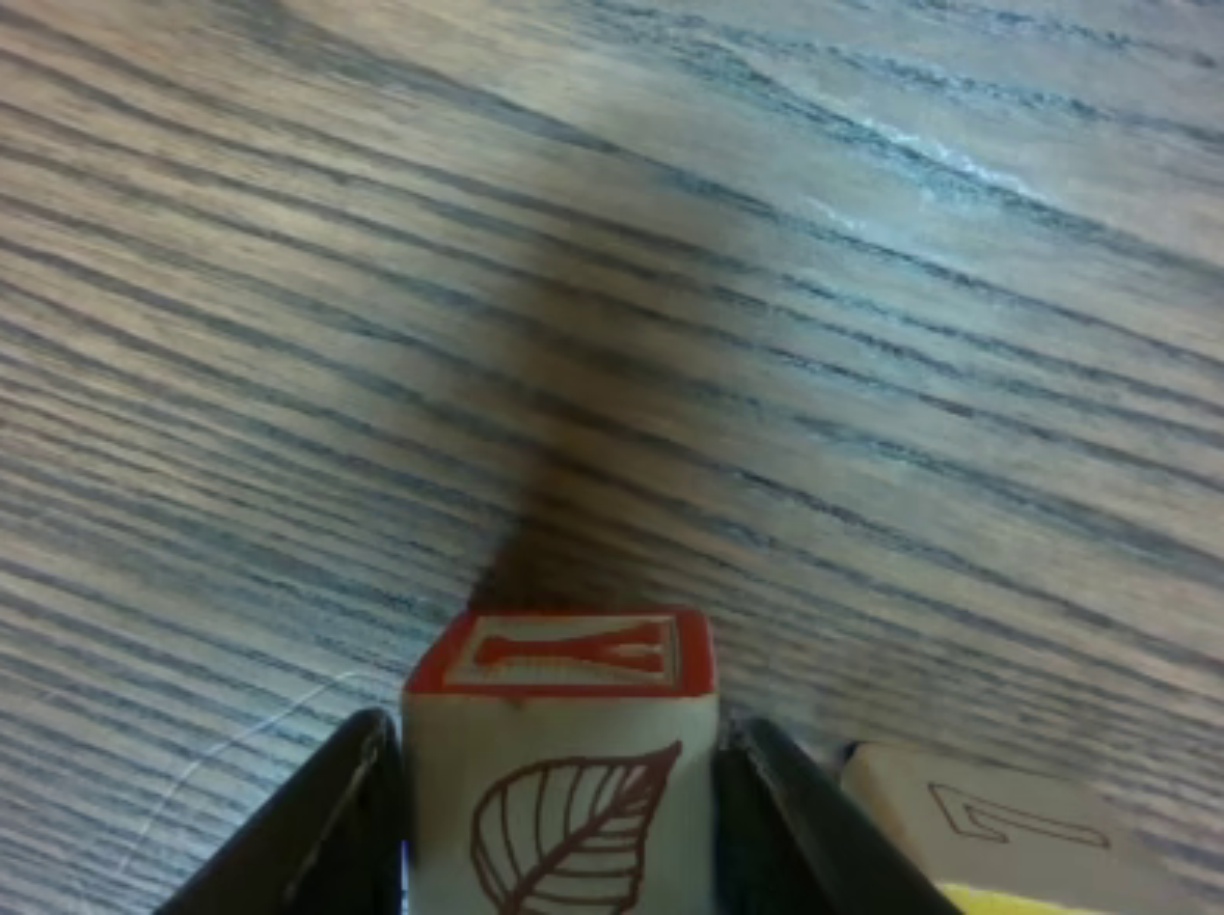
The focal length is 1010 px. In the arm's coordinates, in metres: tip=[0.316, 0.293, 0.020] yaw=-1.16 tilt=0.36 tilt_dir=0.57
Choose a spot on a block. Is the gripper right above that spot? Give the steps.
Block: pixel (559, 701)
Going straight down, the gripper lands at: (559, 770)
Gap right in the image ≈ 0.001 m
Gap up in the image ≈ 0.009 m
Image right, in the arm's axes = (cos(yaw), sin(yaw)) = (cos(-1.16), sin(-1.16)) = (0.399, -0.917)
Image up, in the arm's axes = (-sin(yaw), cos(yaw)) = (0.917, 0.399)
Move = gap right × image right + gap up × image up = 0.001 × (0.399, -0.917) + 0.009 × (0.917, 0.399) = (0.009, 0.003) m
New position = tip + move = (0.316, 0.293) + (0.009, 0.003) = (0.325, 0.296) m
Length of the move = √(0.009² + 0.003²) = 0.009 m
Lined up (within 0.02 m)? 0.009 < 0.02, so yes
